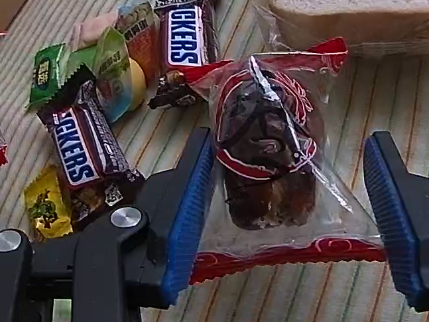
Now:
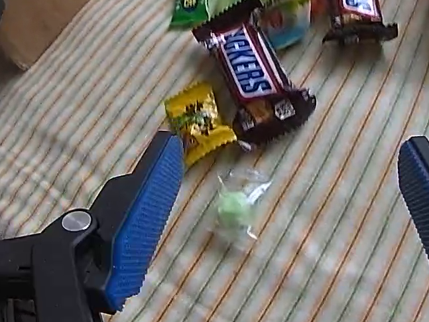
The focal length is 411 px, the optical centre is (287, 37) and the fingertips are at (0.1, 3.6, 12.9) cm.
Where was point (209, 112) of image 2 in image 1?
[53, 202]
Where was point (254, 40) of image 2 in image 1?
[81, 120]
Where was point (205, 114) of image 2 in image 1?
[48, 205]
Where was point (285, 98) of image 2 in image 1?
[111, 182]
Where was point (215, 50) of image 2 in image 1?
[52, 134]
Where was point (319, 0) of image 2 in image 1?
[154, 56]
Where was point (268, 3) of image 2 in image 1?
[98, 72]
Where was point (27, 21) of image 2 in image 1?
out of view
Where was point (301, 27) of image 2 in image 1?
[128, 95]
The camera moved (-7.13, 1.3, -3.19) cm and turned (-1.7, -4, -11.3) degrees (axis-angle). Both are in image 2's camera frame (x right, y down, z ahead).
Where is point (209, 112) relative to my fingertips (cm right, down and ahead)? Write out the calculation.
In image 1: (53, 202)
Lens distortion: too large to triangulate
Depth ≈ 19.7 cm
Right of the camera = (x − centre x) × depth ÷ focal length = (209 − 287) × 19.7 ÷ 411 = -3.7 cm
Down from the camera = (y − centre y) × depth ÷ focal length = (112 − 37) × 19.7 ÷ 411 = 3.6 cm
From the fingertips = (right, down, depth) − fingertips = (-3.7, 3.6, 19.7) − (0.1, 3.6, 12.9) = (-3.8, 0.0, 6.8) cm
Would closing now pinch that exact spot? no
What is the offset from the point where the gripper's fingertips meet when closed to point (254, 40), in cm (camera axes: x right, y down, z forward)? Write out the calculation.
In image 1: (81, 120)
Lens distortion: too large to triangulate
Depth ≈ 20.6 cm
Right of the camera = (x − centre x) × depth ÷ focal length = (254 − 287) × 20.6 ÷ 411 = -1.7 cm
Down from the camera = (y − centre y) × depth ÷ focal length = (40 − 37) × 20.6 ÷ 411 = 0.2 cm
From the fingertips = (right, down, depth) − fingertips = (-1.7, 0.2, 20.6) − (0.1, 3.6, 12.9) = (-1.8, -3.4, 7.7) cm
Would closing now pinch that exact spot? no
